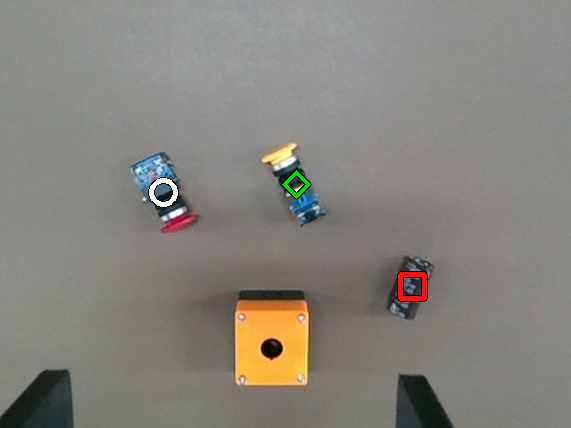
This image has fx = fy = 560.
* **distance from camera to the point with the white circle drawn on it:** 55.7 centimeters
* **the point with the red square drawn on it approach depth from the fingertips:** 40.9 centimeters
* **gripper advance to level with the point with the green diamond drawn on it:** 39.7 centimeters
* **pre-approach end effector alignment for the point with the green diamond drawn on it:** 3.5 centimeters to the right / 1.5 centimeters up
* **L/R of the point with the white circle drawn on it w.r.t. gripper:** left
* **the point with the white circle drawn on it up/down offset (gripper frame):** 0.7 centimeters up
